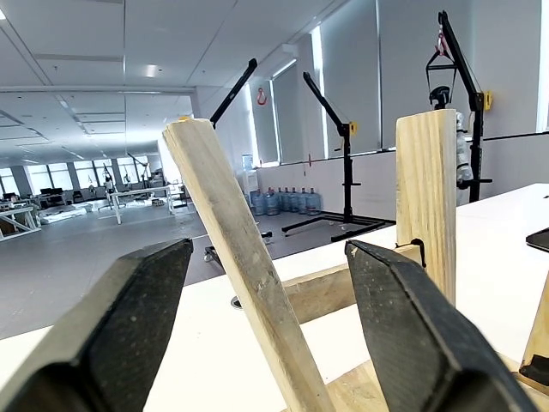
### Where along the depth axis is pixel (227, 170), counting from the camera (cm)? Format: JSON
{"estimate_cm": 11.2}

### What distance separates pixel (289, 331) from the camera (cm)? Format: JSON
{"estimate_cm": 11.7}

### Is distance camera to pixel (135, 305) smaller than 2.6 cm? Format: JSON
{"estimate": false}

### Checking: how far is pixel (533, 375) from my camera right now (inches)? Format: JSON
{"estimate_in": 7.8}

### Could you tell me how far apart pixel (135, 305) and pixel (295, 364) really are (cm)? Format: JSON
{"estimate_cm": 8.3}

